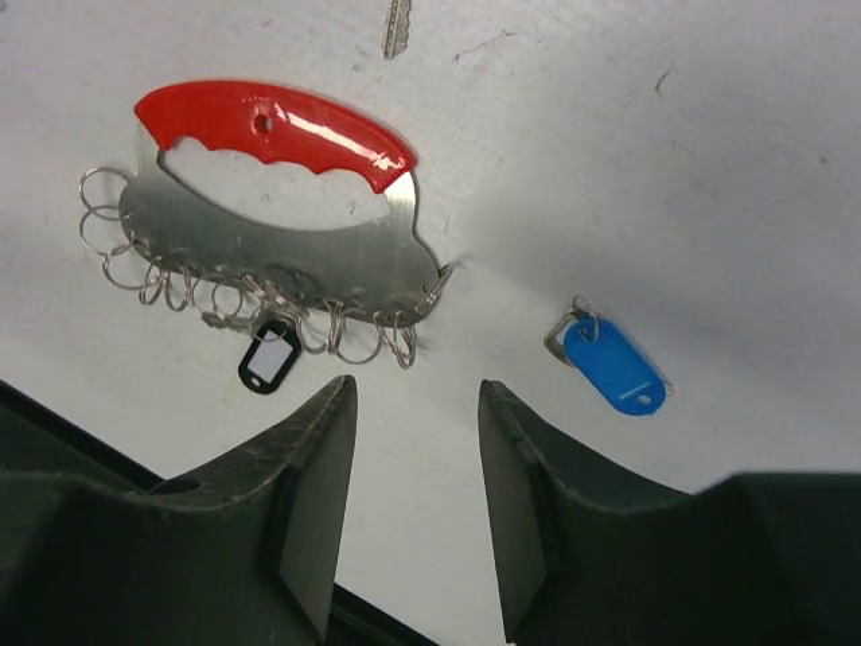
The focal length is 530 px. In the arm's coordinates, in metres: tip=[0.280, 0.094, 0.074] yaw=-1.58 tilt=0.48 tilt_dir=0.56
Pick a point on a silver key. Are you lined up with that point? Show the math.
Silver key: pixel (398, 20)
Where the gripper would land: (469, 289)
Error right in the picture ≈ -0.028 m
Error up in the picture ≈ 0.095 m
Picture right, in the arm's axes = (cos(yaw), sin(yaw)) = (cos(-1.58), sin(-1.58)) = (-0.009, -1.000)
Picture up, in the arm's axes = (-sin(yaw), cos(yaw)) = (1.000, -0.009)
Move = error right × picture right + error up × picture up = -0.028 × (-0.009, -1.000) + 0.095 × (1.000, -0.009) = (0.095, 0.027) m
Target = tip + move = (0.280, 0.094) + (0.095, 0.027) = (0.375, 0.121) m
Distance to move = √(0.095² + 0.027²) = 0.099 m
Lined up (within 0.02 m)? 0.099 ≥ 0.02, so no
